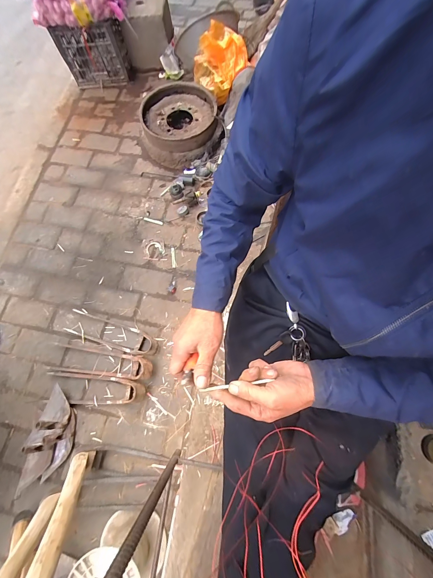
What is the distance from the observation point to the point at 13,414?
41.05 inches

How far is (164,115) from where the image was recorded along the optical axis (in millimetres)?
1394

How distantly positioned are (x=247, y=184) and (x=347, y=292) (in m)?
0.185

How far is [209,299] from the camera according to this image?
15.69 inches

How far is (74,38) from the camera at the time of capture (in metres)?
1.633

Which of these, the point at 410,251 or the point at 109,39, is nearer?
the point at 410,251

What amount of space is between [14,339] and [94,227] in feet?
2.089

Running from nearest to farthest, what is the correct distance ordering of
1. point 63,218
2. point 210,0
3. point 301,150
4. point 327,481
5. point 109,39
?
point 301,150 < point 327,481 < point 63,218 < point 109,39 < point 210,0

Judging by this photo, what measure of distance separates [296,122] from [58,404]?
121.2cm

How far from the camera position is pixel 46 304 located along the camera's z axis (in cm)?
120.2

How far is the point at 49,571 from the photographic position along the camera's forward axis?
15.31 inches

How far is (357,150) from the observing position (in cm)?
18.8

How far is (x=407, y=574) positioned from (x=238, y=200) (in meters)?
0.864

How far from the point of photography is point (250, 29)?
1502 mm

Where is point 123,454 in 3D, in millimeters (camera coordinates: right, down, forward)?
(-350, 623, 964)

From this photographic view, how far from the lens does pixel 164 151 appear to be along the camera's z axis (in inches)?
52.38

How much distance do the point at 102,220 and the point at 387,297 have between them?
53.79 inches

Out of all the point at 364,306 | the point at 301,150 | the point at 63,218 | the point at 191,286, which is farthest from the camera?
the point at 63,218

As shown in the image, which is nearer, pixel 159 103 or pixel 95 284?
pixel 95 284

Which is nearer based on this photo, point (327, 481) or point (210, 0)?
point (327, 481)

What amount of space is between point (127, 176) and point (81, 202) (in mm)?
283

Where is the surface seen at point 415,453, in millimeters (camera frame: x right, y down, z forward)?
(485, 401, 624)

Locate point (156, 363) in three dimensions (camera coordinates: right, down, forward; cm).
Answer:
(-25.2, 31.1, 107.4)
